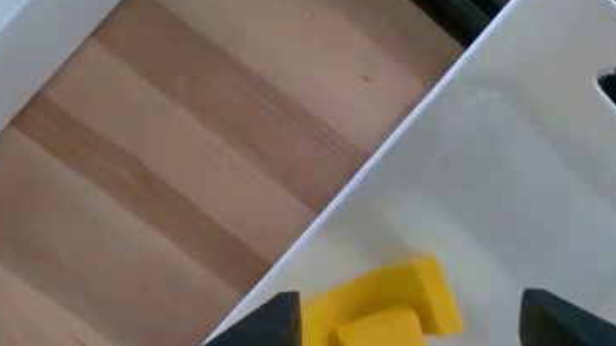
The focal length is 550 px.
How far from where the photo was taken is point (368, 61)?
237mm

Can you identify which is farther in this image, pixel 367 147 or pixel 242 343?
pixel 367 147

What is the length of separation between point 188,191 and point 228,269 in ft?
0.115

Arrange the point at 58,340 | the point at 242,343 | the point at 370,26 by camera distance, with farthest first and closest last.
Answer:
the point at 370,26
the point at 58,340
the point at 242,343

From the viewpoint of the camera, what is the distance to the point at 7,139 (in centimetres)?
21.8

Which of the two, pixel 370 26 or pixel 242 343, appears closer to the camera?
pixel 242 343

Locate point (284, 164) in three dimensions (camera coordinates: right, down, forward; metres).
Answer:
(-0.009, -0.003, 0.229)

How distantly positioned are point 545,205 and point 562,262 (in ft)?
0.090

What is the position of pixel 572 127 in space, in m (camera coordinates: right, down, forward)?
(0.110, -0.019, 0.220)

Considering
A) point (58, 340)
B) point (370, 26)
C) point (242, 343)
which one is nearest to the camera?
point (242, 343)

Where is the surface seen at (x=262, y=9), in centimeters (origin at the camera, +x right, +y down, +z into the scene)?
(-1.8, -6.7, 23.4)

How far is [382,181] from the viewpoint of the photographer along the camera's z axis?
0.230 m

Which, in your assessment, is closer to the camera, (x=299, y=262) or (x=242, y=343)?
(x=242, y=343)

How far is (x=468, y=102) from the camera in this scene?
235mm

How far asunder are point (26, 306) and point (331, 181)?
12.6cm

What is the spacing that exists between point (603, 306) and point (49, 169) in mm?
242

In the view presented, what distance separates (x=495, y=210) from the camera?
0.766 ft

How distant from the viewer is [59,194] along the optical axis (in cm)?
21.8

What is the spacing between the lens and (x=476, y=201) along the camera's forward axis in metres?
0.233

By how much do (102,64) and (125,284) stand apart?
0.281 ft

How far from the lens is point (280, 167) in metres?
0.228

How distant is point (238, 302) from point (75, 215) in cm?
7.1

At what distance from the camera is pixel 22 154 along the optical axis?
0.218m
